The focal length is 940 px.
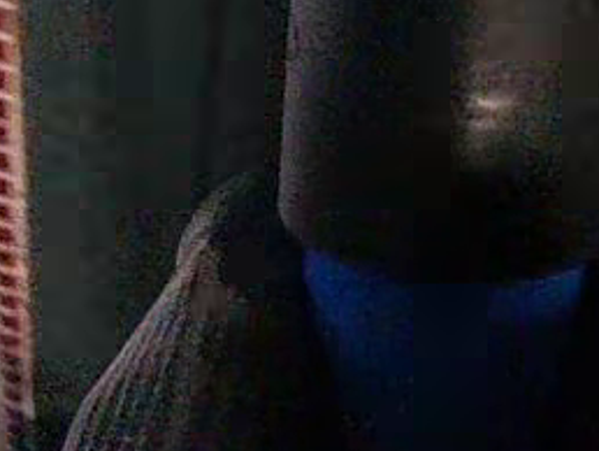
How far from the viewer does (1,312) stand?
2.097ft

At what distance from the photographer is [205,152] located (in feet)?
1.806

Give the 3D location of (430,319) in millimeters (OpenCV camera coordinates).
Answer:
(9, 6, 62)

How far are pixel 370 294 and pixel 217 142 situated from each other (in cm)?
48.6

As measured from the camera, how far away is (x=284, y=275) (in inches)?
2.62

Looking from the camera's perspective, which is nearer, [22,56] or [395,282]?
[395,282]

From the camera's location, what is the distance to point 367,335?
0.210 ft

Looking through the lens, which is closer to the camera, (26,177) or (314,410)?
(314,410)

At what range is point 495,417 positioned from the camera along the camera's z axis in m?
0.065

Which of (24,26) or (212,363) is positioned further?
(24,26)

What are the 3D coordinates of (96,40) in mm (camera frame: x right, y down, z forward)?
(-109, -100, 506)

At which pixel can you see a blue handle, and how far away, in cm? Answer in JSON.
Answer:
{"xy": [446, 403], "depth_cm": 6.5}

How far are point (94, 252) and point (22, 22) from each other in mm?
170

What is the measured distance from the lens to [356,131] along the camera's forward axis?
0.058 metres

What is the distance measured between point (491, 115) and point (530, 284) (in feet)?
0.039

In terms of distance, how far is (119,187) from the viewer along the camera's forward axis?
1.884 feet

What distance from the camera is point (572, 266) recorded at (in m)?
0.062
